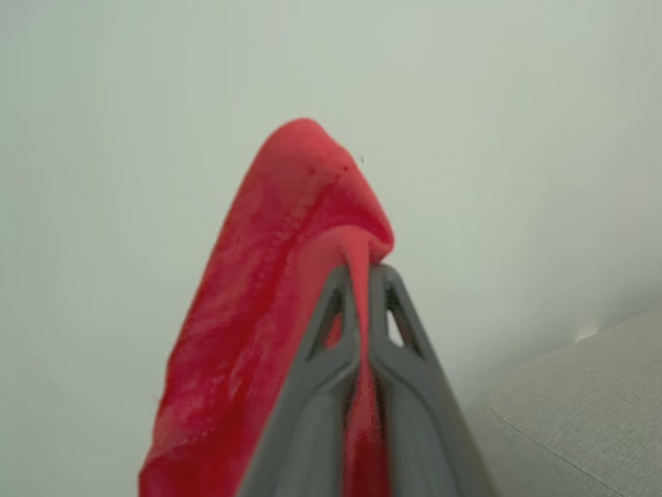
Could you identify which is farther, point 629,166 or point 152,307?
point 629,166

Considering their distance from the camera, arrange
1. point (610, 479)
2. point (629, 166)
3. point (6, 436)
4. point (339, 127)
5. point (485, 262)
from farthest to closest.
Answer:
1. point (629, 166)
2. point (485, 262)
3. point (339, 127)
4. point (6, 436)
5. point (610, 479)

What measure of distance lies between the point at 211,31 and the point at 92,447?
0.500 meters

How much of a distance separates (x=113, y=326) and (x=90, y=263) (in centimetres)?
7.9

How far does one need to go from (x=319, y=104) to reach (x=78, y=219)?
31.6 cm

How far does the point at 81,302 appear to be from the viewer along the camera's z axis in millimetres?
565

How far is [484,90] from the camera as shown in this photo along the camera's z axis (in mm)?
791

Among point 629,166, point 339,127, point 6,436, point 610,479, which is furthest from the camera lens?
point 629,166

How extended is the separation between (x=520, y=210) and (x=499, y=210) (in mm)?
55

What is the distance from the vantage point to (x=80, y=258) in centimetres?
55.4

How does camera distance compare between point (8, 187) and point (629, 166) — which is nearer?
point (8, 187)

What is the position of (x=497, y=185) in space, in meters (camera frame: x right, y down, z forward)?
(0.281, -0.106, 0.850)

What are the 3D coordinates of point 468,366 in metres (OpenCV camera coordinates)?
(0.248, 0.214, 0.915)

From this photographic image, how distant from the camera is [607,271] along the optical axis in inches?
42.63

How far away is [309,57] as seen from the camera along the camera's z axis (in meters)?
0.634

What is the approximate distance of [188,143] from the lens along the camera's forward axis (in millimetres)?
586

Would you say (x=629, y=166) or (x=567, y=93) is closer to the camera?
(x=567, y=93)

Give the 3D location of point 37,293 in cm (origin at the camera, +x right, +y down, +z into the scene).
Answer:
(-30.7, 4.7, 54.1)

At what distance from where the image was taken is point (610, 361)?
0.650 metres

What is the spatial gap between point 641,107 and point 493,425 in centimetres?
78.8

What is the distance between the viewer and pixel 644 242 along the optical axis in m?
1.137

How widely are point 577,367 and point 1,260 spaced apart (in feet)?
2.225

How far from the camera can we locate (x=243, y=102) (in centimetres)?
60.5
